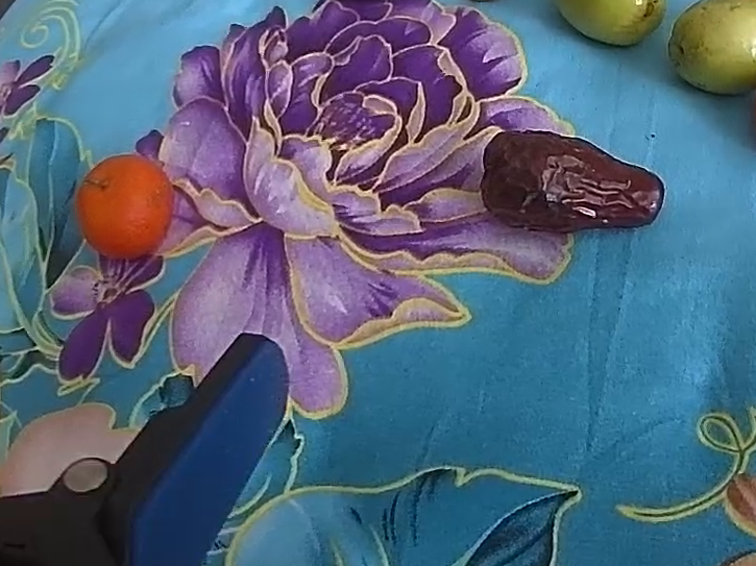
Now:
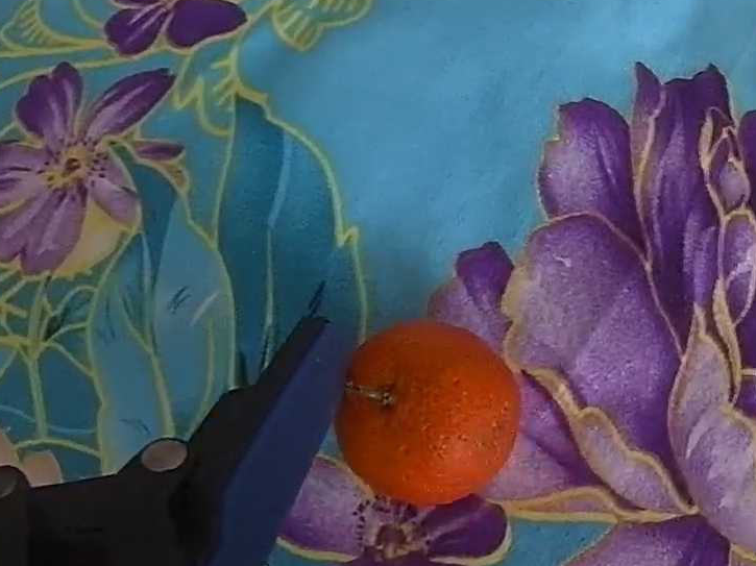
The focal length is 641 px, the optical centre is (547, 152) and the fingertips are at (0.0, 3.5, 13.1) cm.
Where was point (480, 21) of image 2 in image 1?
[146, 36]
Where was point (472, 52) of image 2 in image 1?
[141, 51]
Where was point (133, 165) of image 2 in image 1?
out of view
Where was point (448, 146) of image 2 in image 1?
[133, 96]
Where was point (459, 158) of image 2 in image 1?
[138, 99]
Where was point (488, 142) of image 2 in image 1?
[150, 86]
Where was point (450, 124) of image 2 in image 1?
[132, 86]
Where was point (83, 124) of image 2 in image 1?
out of view
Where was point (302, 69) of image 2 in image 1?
[63, 94]
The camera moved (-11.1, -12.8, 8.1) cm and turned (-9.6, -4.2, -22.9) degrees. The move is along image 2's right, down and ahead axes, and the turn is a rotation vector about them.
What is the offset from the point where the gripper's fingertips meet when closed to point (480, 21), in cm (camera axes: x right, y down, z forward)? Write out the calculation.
Same point in image 1: (146, 36)
Lens distortion: too large to triangulate
Depth ≈ 17.5 cm
Right of the camera = (x − centre x) × depth / focal length = (480 − 547) × 17.5 / 641 = -1.8 cm
Down from the camera = (y − centre y) × depth / focal length = (21 − 152) × 17.5 / 641 = -3.6 cm
Offset = (right, down, depth) − fingertips = (-1.8, -3.6, 17.5) − (0.0, 3.5, 13.1) = (-1.8, -7.1, 4.4) cm
Would closing now pinch that exact spot? no
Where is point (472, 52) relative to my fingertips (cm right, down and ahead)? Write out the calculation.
Same point in image 1: (141, 51)
Lens distortion: too large to triangulate
Depth ≈ 17.0 cm
Right of the camera = (x − centre x) × depth / focal length = (472 − 547) × 17.0 / 641 = -2.0 cm
Down from the camera = (y − centre y) × depth / focal length = (52 − 152) × 17.0 / 641 = -2.7 cm
Offset = (right, down, depth) − fingertips = (-2.0, -2.7, 17.0) − (0.0, 3.5, 13.1) = (-2.0, -6.2, 3.9) cm
Would closing now pinch that exact spot? no
